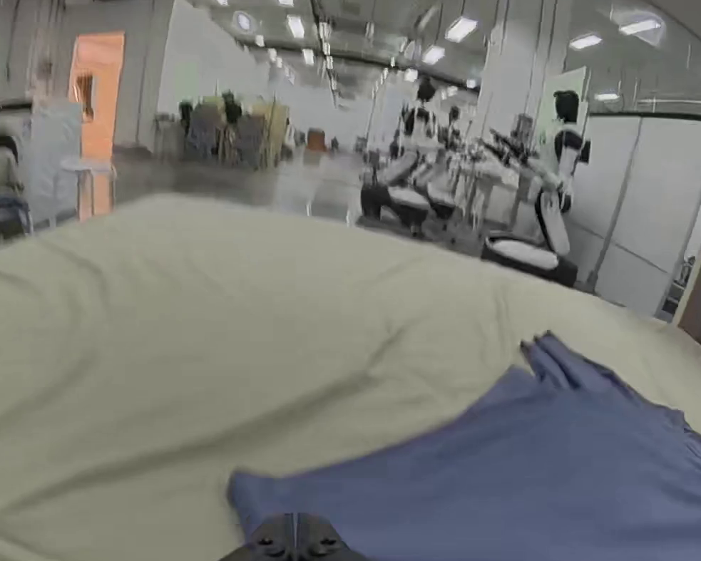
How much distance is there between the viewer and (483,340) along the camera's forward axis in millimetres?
611

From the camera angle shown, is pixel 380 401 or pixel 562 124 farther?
pixel 562 124

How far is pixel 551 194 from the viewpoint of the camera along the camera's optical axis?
9.024 feet

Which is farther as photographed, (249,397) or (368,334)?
(368,334)

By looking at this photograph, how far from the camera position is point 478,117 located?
6082mm

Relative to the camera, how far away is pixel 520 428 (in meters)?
0.386

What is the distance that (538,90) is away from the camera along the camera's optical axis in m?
5.714

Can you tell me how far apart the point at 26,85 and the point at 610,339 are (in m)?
8.469

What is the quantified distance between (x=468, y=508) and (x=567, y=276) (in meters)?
2.937

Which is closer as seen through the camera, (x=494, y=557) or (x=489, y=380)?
(x=494, y=557)

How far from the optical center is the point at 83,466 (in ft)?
0.703

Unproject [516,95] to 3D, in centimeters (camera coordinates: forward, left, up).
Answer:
(579.2, -266.6, 298.5)

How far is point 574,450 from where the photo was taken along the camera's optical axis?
367 millimetres

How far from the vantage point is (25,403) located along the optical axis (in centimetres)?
24.6

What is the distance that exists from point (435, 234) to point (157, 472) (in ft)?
13.932

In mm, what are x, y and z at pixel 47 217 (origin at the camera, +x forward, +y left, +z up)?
(2135, 1938, 488)

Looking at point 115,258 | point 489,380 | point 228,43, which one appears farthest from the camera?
point 228,43

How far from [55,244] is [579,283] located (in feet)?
13.965

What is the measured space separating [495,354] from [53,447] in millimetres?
555

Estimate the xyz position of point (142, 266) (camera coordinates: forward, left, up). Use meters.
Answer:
(0.595, 0.331, 0.031)

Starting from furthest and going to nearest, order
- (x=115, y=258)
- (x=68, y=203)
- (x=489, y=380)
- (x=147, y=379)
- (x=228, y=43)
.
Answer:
(x=228, y=43), (x=68, y=203), (x=115, y=258), (x=489, y=380), (x=147, y=379)

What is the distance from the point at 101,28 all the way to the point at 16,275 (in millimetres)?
8261

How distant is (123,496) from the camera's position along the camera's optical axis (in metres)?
0.204
